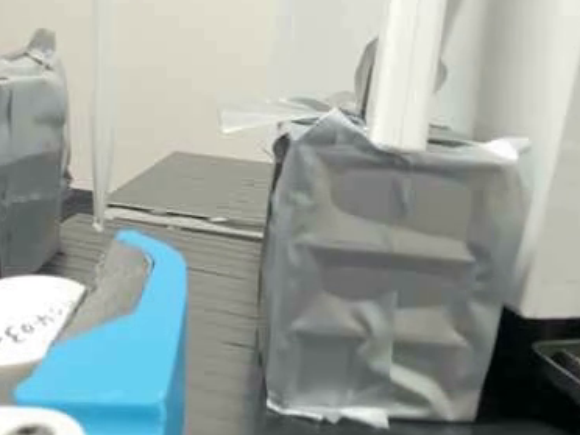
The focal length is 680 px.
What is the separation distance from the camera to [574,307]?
304 mm

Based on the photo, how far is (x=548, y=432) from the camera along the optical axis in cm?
29.1

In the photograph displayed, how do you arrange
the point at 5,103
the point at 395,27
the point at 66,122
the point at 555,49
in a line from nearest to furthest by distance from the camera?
1. the point at 395,27
2. the point at 555,49
3. the point at 5,103
4. the point at 66,122

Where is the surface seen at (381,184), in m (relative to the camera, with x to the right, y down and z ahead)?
(0.035, -0.013, 0.261)

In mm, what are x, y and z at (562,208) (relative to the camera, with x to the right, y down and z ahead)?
(111, -4, 288)

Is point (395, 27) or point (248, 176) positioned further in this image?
point (248, 176)

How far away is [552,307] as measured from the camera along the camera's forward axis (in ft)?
0.985

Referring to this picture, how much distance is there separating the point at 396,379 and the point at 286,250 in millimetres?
72

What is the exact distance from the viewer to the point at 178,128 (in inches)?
43.73

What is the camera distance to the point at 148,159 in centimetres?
113.1

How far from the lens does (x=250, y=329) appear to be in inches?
13.74

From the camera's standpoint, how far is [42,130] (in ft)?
1.177

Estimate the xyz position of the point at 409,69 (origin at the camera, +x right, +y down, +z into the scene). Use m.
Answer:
(0.044, -0.055, 0.252)

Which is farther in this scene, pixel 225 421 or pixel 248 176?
pixel 248 176

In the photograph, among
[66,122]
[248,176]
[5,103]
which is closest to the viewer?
[5,103]

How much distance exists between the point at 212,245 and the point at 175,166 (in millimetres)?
250

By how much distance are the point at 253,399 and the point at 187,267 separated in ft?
0.494

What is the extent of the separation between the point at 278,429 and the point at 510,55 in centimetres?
18.8

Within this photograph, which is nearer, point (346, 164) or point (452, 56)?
point (346, 164)

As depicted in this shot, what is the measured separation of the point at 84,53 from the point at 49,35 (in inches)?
28.53

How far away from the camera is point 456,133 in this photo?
0.303m

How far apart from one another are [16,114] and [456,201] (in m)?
0.216

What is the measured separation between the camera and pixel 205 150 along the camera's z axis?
1.110m
